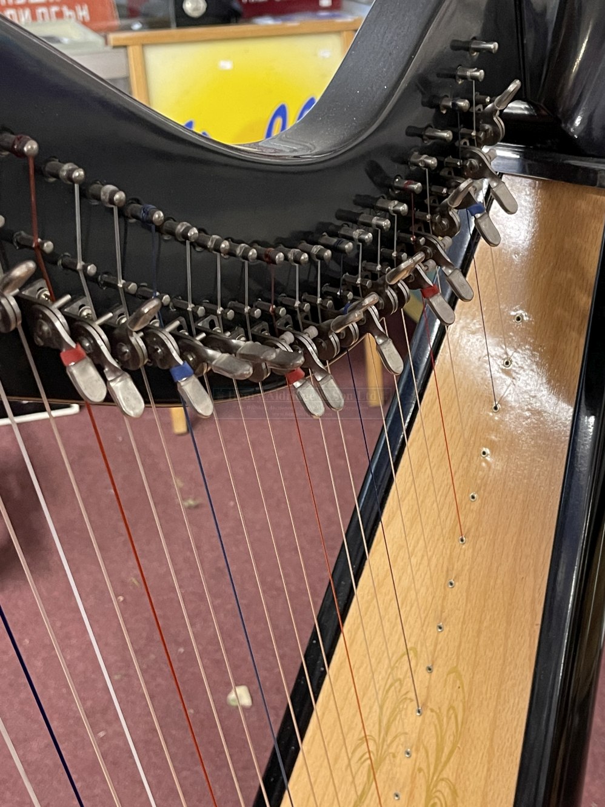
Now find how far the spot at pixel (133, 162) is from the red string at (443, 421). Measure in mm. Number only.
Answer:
286
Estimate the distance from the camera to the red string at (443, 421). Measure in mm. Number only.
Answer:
647
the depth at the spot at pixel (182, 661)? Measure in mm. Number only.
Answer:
866
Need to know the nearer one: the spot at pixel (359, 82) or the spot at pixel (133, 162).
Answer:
spot at pixel (133, 162)
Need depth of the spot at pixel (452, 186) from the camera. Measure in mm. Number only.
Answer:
523
